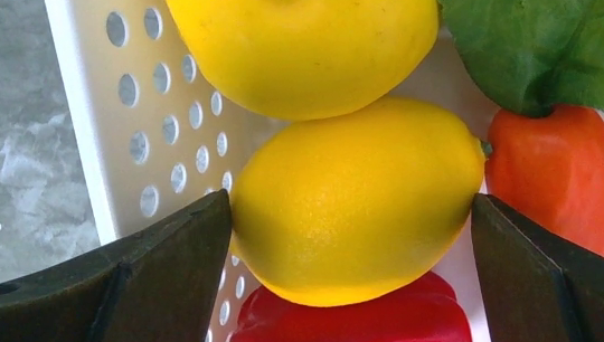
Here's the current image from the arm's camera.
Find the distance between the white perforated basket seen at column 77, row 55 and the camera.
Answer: 0.109 metres
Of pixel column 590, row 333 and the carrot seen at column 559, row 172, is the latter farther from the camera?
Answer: Yes
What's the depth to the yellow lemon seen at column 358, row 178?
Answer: 0.136 metres
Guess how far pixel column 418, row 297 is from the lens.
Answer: 0.169 metres
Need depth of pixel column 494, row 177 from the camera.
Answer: 0.146 metres
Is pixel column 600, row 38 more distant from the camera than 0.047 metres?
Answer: Yes
